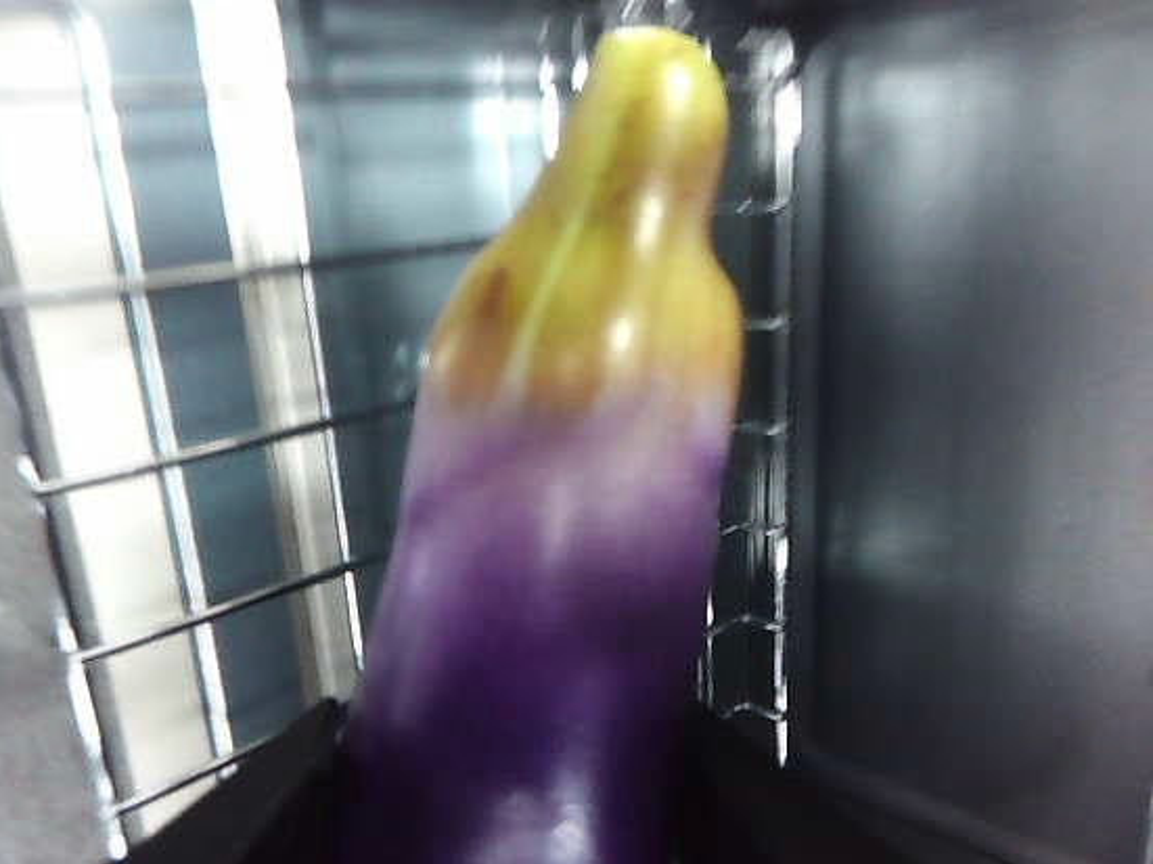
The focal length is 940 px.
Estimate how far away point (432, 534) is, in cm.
10.4
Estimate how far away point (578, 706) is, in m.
0.098
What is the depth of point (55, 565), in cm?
19.2
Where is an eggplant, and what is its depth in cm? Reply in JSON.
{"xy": [522, 701], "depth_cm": 9.8}
